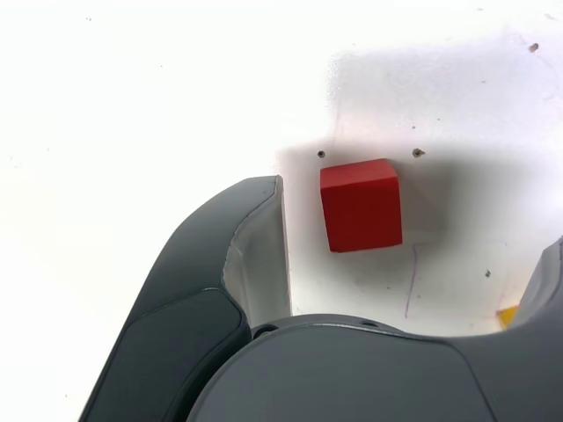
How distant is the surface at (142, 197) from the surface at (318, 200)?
~0.122 m
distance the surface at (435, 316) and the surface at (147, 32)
~0.266 m
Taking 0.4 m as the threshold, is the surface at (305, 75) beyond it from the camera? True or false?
False
